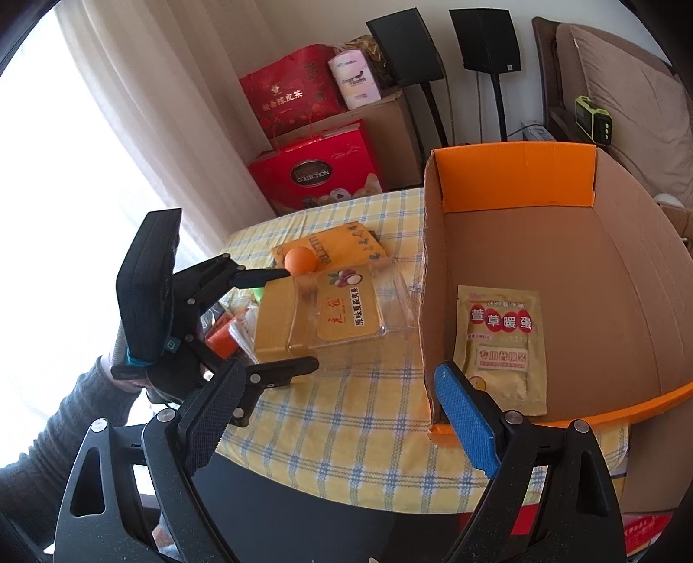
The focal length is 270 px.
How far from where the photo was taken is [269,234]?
469mm

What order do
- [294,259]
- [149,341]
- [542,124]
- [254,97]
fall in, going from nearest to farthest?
1. [149,341]
2. [294,259]
3. [254,97]
4. [542,124]

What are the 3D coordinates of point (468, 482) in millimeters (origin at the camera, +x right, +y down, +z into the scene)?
(96, 145, 142)

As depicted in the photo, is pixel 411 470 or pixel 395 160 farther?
pixel 395 160

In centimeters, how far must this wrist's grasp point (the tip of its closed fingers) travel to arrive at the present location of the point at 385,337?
7.6

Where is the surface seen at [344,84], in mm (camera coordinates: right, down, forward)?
(13, -527, 548)

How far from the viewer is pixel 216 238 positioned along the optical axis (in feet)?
1.72

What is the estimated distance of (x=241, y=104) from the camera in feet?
1.85

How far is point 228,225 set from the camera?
22.66 inches

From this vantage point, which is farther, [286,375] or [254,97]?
[254,97]

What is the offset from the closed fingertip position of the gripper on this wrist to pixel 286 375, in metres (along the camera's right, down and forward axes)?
(-0.039, 0.026, 0.050)

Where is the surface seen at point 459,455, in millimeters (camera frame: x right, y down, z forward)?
(91, 128, 159)

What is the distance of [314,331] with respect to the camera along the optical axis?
0.20 m

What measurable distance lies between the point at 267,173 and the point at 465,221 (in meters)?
0.55

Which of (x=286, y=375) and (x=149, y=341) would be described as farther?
(x=286, y=375)

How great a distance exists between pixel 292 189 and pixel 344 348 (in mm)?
596

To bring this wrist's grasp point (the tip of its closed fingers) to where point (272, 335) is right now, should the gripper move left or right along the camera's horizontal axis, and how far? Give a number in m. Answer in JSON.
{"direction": "left", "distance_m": 0.053}

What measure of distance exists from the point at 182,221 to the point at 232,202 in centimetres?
16.0

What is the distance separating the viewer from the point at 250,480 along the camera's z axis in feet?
0.68

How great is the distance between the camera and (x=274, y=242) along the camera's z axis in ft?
1.46

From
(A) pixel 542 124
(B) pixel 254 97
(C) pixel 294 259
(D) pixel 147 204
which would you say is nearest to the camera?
(C) pixel 294 259

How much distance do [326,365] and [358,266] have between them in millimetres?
94

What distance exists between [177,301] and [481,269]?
0.969ft

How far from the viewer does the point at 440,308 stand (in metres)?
0.20

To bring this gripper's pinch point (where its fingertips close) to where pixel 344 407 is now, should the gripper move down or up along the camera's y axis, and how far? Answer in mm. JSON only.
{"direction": "down", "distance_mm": 72}

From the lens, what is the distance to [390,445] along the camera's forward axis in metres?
0.19
